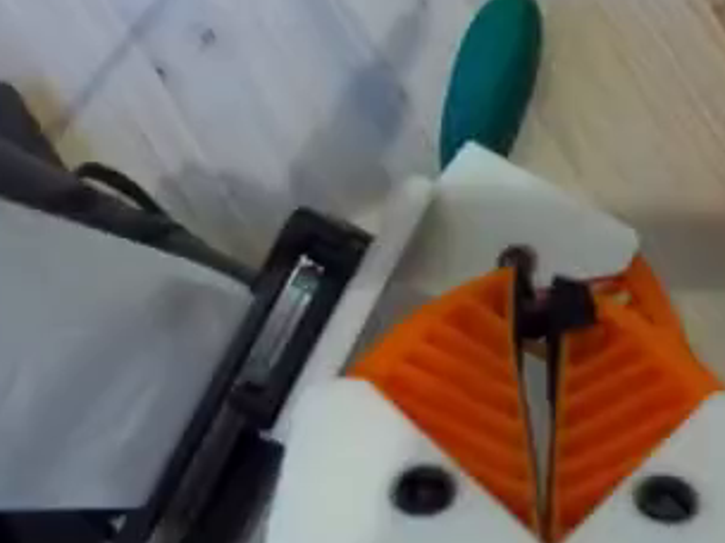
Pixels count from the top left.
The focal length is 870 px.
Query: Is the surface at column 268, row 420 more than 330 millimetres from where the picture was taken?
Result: No
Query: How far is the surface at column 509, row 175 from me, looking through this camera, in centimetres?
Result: Around 21.7 centimetres
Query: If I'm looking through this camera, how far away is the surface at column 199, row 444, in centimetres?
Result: Around 20.9 centimetres
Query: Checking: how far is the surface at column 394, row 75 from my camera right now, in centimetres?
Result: Around 39.8 centimetres
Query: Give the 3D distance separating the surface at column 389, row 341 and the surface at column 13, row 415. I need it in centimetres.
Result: Around 6.8 centimetres
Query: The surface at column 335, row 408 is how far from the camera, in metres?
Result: Around 0.160 metres
